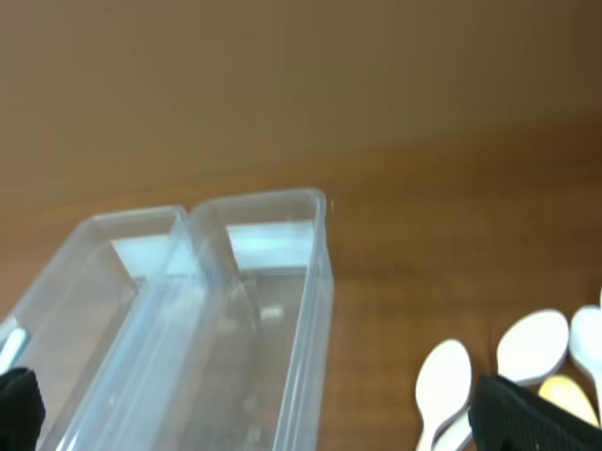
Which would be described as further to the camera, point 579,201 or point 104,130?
point 104,130

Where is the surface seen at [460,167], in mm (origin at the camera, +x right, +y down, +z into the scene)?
(183, -68, 538)

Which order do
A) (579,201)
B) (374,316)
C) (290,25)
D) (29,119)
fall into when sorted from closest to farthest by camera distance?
(374,316) → (579,201) → (290,25) → (29,119)

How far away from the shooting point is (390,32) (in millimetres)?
515

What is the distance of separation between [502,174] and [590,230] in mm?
114

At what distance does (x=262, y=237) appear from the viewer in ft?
1.439

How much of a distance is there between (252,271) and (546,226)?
0.935 feet

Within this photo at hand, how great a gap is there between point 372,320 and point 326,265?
64 millimetres

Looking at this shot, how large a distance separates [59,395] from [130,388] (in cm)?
7.7

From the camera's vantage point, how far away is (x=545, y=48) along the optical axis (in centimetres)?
51.9

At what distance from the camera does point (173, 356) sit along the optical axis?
1.342 ft

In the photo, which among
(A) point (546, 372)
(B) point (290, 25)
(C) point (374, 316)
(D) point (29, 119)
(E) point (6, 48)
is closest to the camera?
(A) point (546, 372)

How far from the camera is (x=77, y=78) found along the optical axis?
57.3 cm

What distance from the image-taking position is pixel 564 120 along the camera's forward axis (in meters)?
0.562

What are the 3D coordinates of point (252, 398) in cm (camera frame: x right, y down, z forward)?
(-4.0, 14.1, 35.8)

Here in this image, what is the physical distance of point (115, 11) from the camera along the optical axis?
0.513m

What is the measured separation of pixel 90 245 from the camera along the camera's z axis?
455 mm

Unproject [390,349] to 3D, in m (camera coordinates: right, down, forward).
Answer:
(0.072, 0.101, 0.369)

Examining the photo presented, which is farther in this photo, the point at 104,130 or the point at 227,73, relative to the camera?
the point at 104,130

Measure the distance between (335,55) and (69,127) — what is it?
1.300ft

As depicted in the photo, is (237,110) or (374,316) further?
(237,110)

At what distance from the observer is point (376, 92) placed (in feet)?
1.849

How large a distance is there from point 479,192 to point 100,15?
0.487m
